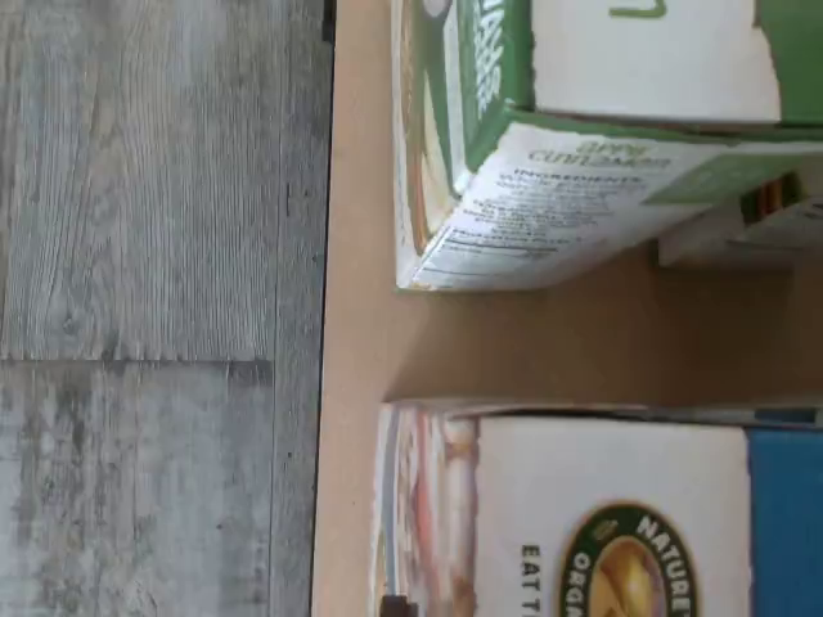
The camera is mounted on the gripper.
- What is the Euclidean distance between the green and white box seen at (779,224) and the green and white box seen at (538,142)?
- 148 mm.
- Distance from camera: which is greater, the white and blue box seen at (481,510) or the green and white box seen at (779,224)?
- The green and white box.
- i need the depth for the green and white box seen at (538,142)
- 132 mm.
